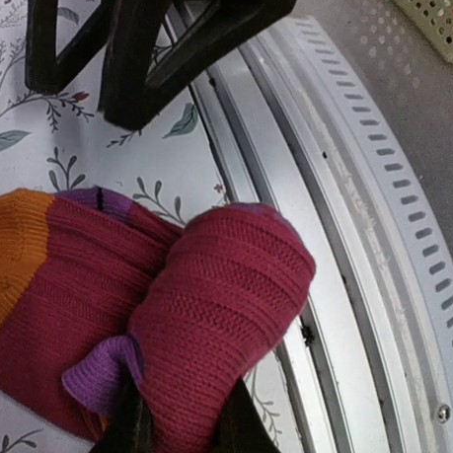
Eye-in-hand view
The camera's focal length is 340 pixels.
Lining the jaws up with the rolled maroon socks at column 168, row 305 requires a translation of 4 mm to the left and 31 mm up.
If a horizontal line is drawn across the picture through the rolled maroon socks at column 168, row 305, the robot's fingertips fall below it.
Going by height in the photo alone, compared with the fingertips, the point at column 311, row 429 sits lower.
